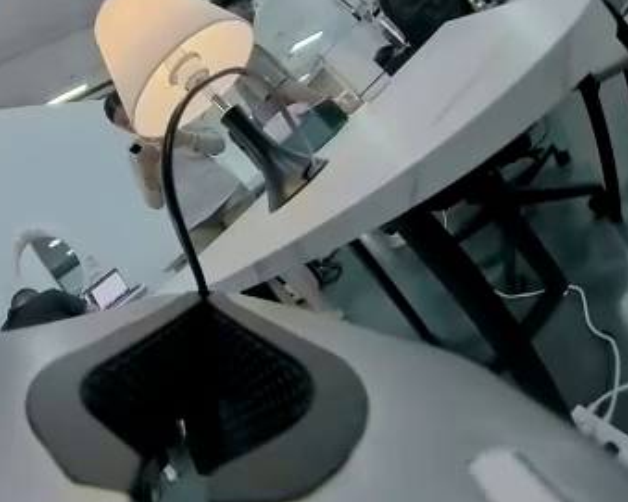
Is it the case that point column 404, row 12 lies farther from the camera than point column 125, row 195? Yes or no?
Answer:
No
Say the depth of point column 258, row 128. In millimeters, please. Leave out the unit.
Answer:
314
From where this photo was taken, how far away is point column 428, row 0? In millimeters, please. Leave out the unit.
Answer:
699
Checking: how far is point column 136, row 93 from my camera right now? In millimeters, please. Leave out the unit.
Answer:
215
